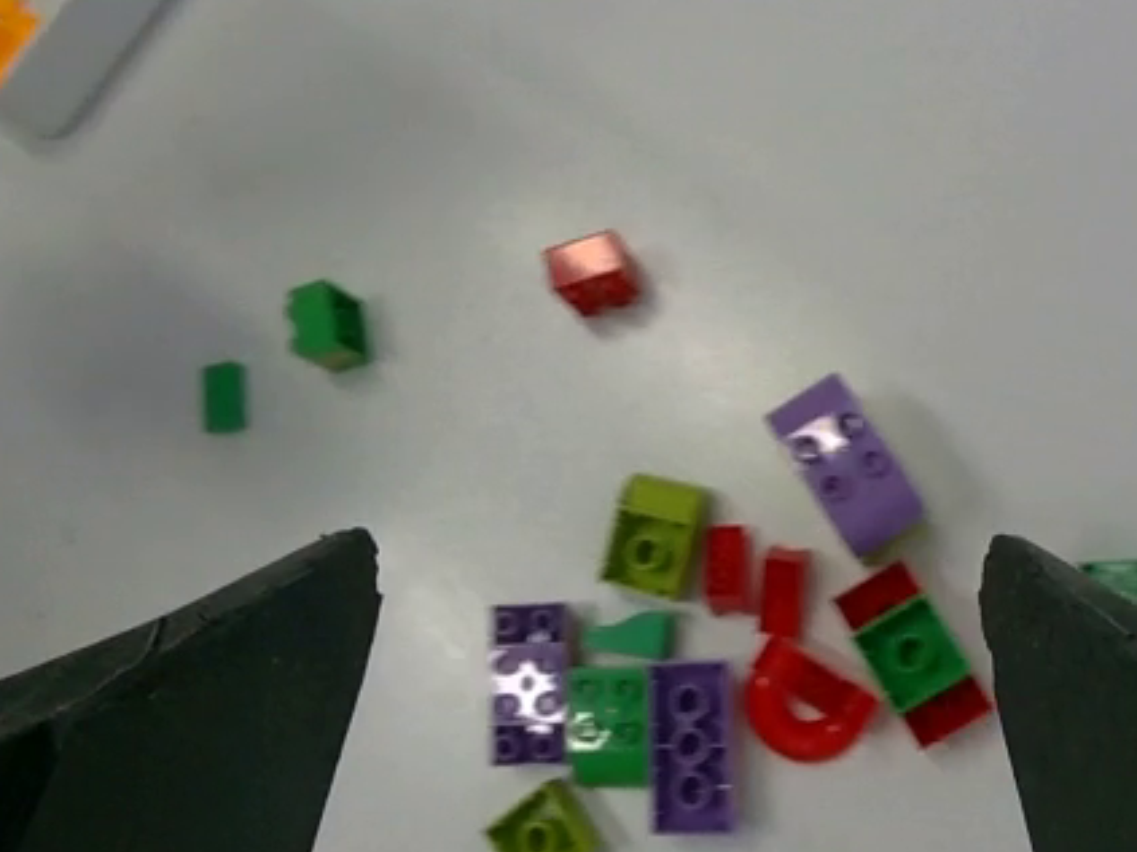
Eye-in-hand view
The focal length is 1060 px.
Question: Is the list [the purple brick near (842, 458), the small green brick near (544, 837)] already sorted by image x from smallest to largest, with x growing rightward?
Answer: no

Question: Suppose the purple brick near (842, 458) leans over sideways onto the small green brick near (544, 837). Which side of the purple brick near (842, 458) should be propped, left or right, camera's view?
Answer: left

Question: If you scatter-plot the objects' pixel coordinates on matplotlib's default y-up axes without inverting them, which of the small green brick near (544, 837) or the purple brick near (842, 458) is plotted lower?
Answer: the purple brick

